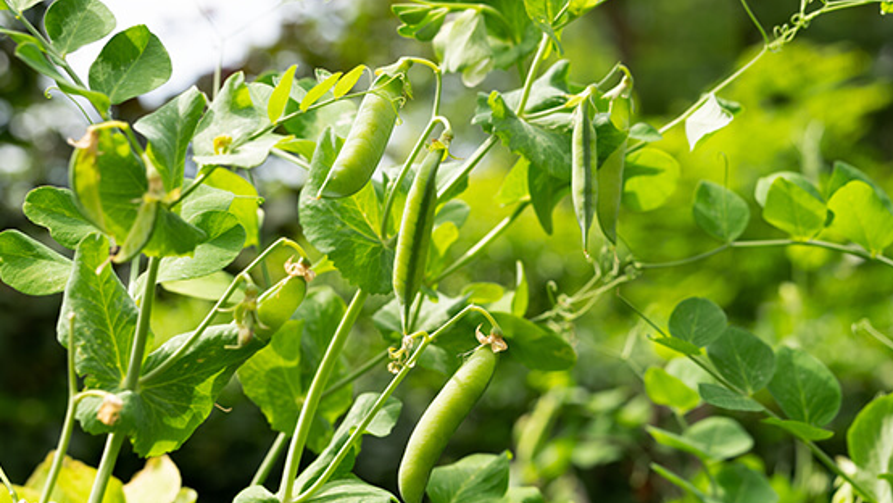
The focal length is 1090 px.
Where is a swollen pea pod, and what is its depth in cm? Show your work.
Location: (416, 229)
Opposite edges: (403, 328), (442, 136)
Span in pixels = sqrt((442 - 403)^2 + (328 - 136)^2) = 196 px
Physical span: about 6.8 cm
Distance from the camera = focal length * physical span / span in pixels = 1090 * 6.8 / 196 = 37.8 cm
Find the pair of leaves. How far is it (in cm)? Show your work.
Location: (112, 355)
Opposite edges: (70, 278), (199, 423)
Span in pixels = sqrt((199 - 70)^2 + (423 - 278)^2) = 194 px
Physical span: about 6.6 cm
Distance from the camera = focal length * physical span / span in pixels = 1090 * 6.6 / 194 = 37.1 cm
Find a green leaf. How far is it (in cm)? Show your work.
Location: (299, 369)
Opposite edges: (287, 432), (313, 290)
Span in pixels = sqrt((313 - 287)^2 + (432 - 290)^2) = 144 px
Physical span: about 6.2 cm
Distance from the camera = focal length * physical span / span in pixels = 1090 * 6.2 / 144 = 46.9 cm
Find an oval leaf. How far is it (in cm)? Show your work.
Location: (129, 65)
Opposite edges: (92, 89), (163, 45)
Span in pixels = sqrt((163 - 92)^2 + (89 - 45)^2) = 84 px
Physical span: about 3.0 cm
Distance from the camera = focal length * physical span / span in pixels = 1090 * 3.0 / 84 = 38.9 cm
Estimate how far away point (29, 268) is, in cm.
40.2
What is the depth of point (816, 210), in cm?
53.5
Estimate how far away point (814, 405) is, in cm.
52.3
